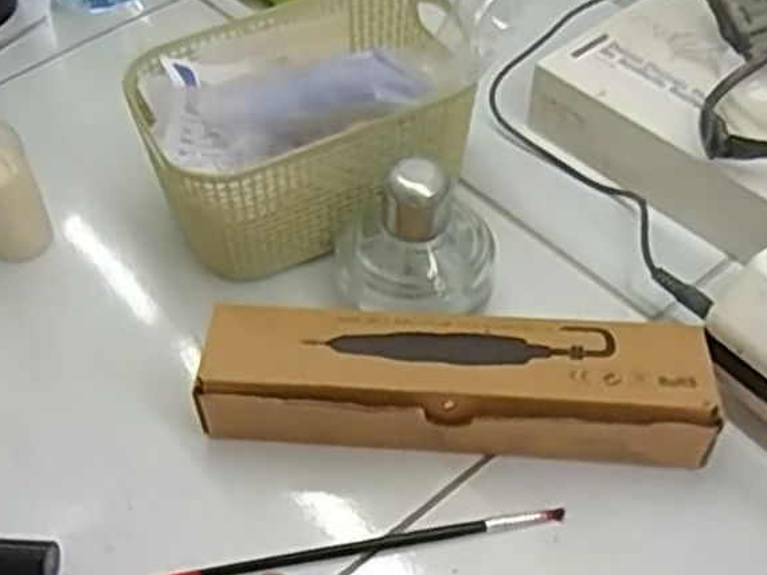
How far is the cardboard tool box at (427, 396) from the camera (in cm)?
42.2
